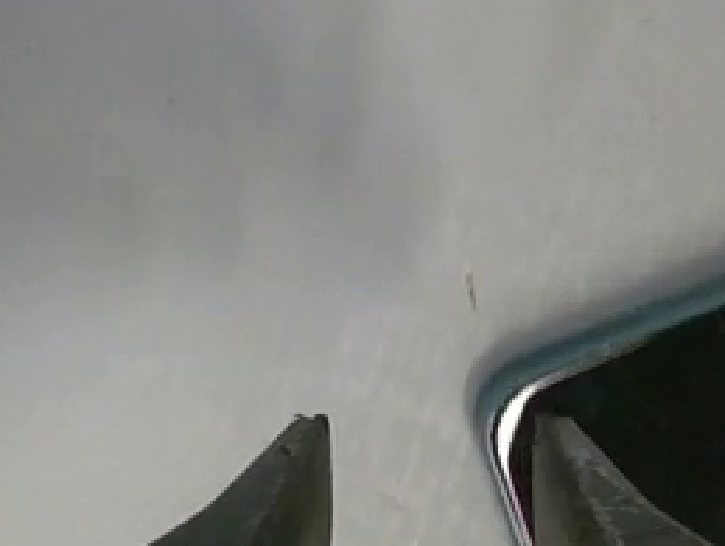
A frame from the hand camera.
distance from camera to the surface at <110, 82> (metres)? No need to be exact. about 0.16 meters
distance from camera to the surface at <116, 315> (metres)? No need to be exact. about 0.17 meters
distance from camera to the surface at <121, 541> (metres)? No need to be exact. about 0.18 meters
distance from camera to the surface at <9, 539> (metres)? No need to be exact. about 0.18 meters
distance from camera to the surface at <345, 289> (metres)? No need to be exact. about 0.17 meters
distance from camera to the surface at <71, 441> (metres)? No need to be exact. about 0.17 meters
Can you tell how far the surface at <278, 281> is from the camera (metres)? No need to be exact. about 0.17 meters
